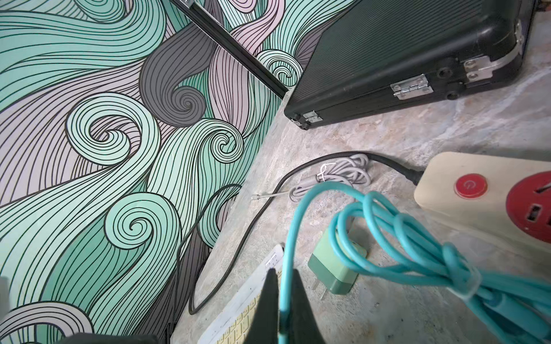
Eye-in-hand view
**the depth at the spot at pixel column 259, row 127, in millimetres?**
In this image, the depth of the spot at pixel column 259, row 127 is roughly 658 mm.

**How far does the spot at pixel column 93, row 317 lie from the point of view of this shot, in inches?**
The depth of the spot at pixel column 93, row 317 is 17.1 in.

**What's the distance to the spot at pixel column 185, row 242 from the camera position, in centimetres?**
The range from the camera to the spot at pixel column 185, row 242 is 53.3 cm.

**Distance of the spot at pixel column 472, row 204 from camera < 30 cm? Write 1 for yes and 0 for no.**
1

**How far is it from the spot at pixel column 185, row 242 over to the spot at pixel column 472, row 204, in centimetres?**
The Euclidean distance from the spot at pixel column 185, row 242 to the spot at pixel column 472, row 204 measures 58.4 cm.

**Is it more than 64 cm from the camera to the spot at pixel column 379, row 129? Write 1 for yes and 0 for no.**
0

